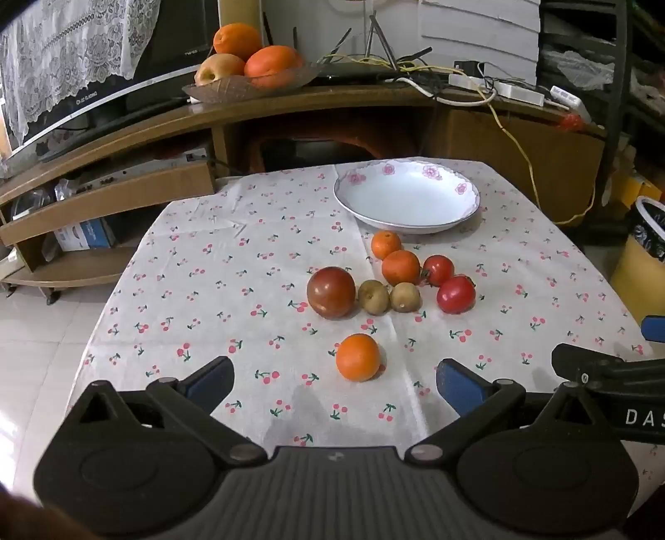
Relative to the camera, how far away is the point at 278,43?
2.049 feet

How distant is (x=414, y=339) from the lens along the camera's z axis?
24.1 cm

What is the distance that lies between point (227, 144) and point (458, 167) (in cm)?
39.7

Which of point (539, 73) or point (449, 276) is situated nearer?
point (449, 276)

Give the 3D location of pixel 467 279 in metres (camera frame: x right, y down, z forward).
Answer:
(0.114, -0.007, 0.250)

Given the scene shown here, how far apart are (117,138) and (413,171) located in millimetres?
492

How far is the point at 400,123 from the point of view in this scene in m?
0.64

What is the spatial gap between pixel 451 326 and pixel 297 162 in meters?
0.47

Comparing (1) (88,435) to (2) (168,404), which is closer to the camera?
(1) (88,435)

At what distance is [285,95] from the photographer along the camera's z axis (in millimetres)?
413

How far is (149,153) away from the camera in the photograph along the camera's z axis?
47.3cm

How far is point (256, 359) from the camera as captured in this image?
0.23 m

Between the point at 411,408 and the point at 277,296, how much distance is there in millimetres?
158

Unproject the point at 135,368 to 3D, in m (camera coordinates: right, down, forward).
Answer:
(-0.175, 0.071, 0.224)

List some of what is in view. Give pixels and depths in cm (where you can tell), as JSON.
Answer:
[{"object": "cherry-print tablecloth", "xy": [208, 291], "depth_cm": 29.5}, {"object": "white flowered bowl", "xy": [457, 216]}]

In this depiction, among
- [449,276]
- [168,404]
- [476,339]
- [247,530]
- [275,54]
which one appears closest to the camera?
[247,530]

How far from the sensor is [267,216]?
1.292 ft

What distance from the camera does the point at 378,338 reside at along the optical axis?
0.803ft
